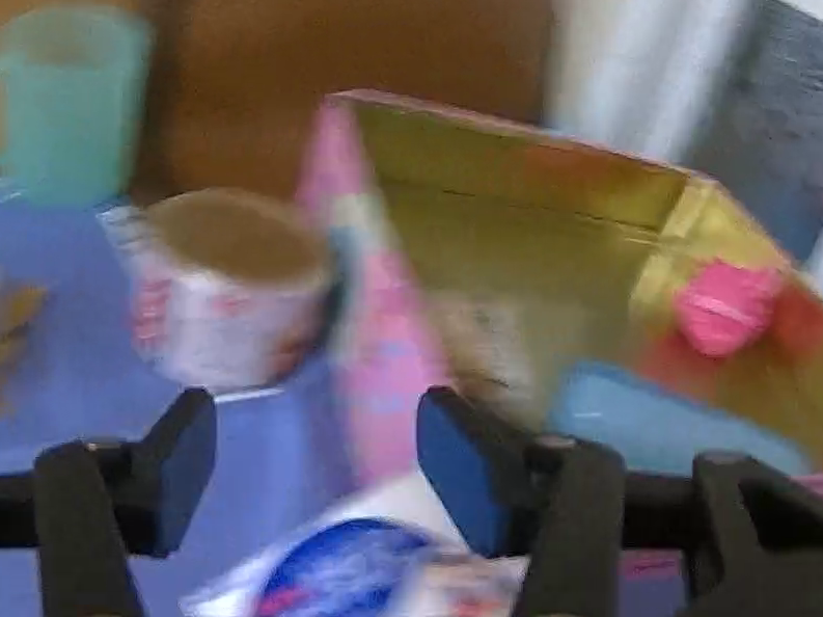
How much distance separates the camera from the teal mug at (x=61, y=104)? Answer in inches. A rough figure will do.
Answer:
15
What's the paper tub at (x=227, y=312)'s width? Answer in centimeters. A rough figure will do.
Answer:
9
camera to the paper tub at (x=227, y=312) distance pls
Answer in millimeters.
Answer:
305
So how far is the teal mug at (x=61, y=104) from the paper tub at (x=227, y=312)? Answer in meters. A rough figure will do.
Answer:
0.17
